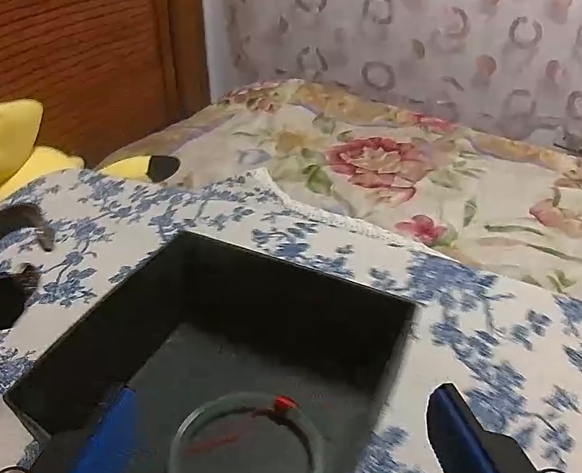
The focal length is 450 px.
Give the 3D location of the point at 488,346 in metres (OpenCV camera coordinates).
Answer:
(0.115, 0.061, 0.233)

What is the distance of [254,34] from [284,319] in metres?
2.160

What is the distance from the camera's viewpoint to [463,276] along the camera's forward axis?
282mm

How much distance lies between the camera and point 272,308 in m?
0.219

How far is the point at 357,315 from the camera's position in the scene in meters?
0.197

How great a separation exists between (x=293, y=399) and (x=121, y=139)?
1.117m

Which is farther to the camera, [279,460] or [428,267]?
[428,267]

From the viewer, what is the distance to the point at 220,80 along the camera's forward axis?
88.40 inches

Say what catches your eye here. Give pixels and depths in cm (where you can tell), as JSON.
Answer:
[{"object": "pale green bangle", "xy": [245, 464]}, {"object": "box", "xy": [257, 288], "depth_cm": 21.9}]

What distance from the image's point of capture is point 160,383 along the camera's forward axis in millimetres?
215

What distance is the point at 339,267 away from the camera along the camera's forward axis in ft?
0.963

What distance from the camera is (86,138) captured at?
103.2cm

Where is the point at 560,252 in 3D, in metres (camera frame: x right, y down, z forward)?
(0.529, 0.021, 0.760)

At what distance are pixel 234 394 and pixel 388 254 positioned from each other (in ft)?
0.494

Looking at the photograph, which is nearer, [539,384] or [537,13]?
[539,384]

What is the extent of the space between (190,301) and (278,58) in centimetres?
208.6

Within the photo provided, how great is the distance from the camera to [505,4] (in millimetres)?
1529

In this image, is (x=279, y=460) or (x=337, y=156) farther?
(x=337, y=156)
